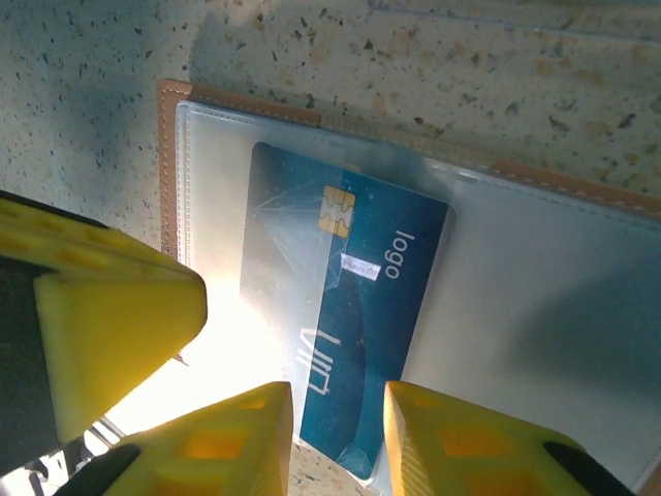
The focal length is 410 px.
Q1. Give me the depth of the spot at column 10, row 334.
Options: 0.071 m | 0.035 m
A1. 0.071 m

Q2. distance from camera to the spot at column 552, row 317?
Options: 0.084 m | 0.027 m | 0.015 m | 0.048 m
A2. 0.084 m

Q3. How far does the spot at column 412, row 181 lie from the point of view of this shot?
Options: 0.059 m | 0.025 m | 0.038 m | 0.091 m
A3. 0.091 m

